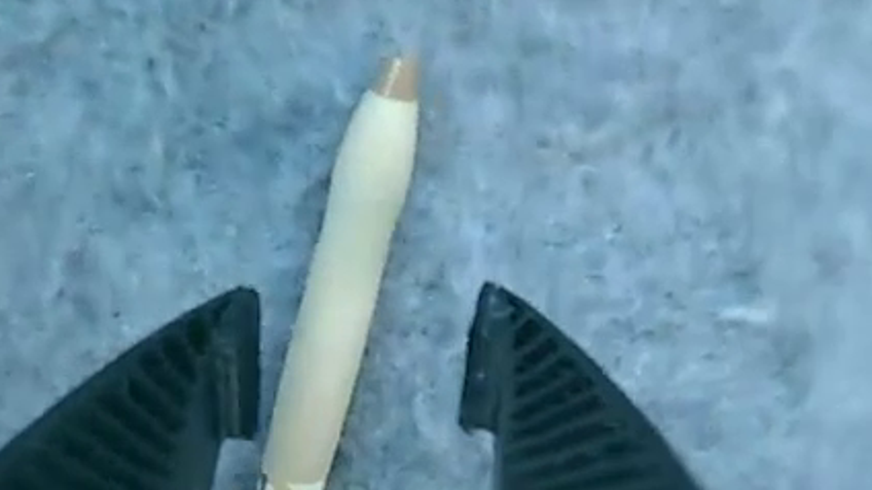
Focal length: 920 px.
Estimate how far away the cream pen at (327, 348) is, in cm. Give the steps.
True size: about 1.1 cm
Edge pixels: (291, 339), (360, 358)
Size in pixels = sqrt((360 - 291)^2 + (358 - 339)^2) = 72 px
Depth = focal length * true size / size in pixels = 920 * 1.1 / 72 = 14.1 cm
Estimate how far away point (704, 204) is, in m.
0.133
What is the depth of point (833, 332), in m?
0.136
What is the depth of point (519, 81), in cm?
13.1
